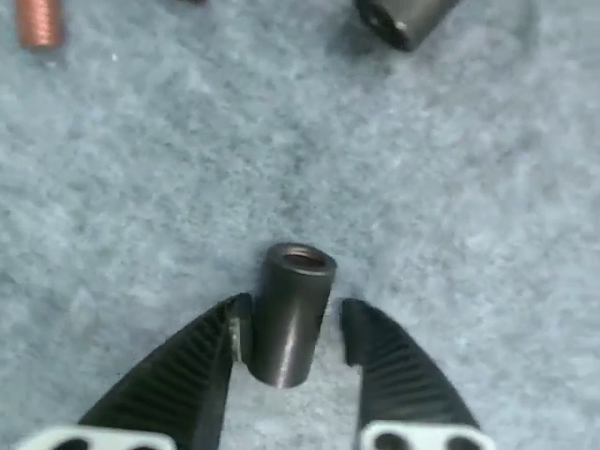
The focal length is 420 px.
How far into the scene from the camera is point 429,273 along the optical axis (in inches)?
4.81

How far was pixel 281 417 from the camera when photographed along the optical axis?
5.64 inches

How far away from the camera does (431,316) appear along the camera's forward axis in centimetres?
12.8

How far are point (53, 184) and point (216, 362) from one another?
6.4 centimetres

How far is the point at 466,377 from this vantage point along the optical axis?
0.446 feet

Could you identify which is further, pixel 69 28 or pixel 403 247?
pixel 403 247

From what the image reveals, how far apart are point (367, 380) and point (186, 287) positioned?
0.060 metres

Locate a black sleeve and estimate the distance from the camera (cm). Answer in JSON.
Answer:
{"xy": [290, 319], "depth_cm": 10.6}

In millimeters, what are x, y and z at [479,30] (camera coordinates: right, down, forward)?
(40, -45, 98)

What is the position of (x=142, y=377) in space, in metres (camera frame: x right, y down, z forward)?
(-0.034, 0.032, 0.088)

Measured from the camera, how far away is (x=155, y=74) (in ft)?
0.331

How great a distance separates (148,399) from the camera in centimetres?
8.2

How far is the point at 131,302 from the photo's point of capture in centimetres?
12.5

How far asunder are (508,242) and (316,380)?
0.073 meters

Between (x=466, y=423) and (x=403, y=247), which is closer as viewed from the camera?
(x=466, y=423)

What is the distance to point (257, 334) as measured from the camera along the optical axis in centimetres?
11.2

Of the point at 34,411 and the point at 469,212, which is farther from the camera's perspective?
the point at 34,411
